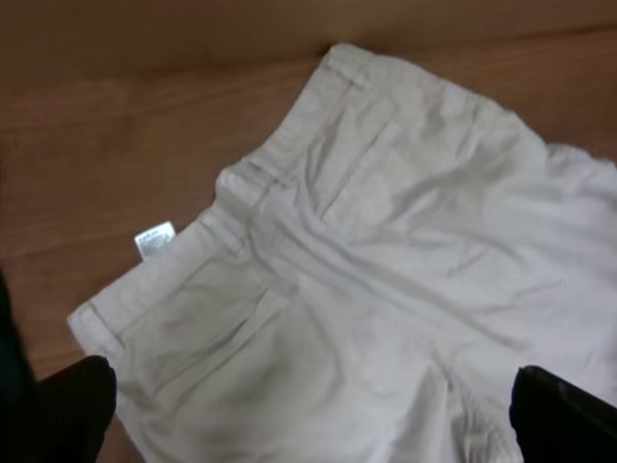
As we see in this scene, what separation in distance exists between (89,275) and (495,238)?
0.40 metres

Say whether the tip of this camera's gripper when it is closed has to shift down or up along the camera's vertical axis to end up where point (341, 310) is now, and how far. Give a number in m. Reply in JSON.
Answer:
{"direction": "down", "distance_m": 0.043}

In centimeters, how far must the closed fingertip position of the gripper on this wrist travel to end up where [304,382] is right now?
31.6

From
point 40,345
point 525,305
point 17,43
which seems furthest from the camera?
point 525,305

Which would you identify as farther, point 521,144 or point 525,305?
point 521,144

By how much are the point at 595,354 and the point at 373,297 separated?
233 mm

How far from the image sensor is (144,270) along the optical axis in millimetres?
402

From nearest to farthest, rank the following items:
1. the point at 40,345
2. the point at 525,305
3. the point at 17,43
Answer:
1. the point at 17,43
2. the point at 40,345
3. the point at 525,305

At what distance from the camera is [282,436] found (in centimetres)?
38.3

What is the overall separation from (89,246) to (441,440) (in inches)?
15.09

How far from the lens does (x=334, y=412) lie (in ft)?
1.27

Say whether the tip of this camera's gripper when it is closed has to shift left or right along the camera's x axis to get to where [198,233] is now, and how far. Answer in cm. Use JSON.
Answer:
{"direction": "left", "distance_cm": 10.8}

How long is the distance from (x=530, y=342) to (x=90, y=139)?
485 millimetres

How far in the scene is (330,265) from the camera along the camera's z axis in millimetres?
412

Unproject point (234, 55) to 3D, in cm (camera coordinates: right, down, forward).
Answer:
(-7.5, -17.9, 42.6)

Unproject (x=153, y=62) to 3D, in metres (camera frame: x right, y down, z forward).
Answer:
(-0.154, -0.168, 0.417)

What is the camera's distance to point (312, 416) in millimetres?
387

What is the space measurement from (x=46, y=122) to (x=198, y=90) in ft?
0.51

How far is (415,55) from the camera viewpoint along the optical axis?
1.498 ft

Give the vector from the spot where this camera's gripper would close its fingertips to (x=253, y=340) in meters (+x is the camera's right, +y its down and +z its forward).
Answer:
(-0.053, 0.069, 0.301)

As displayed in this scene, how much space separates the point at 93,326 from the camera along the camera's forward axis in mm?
390

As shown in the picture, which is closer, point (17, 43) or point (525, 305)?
point (17, 43)

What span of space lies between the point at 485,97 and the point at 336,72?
0.544 feet

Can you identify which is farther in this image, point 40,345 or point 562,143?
point 562,143

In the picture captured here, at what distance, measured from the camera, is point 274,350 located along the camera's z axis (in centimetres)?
39.6

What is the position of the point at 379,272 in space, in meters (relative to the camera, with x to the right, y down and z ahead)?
(0.071, 0.040, 0.413)

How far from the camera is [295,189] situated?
0.42 meters
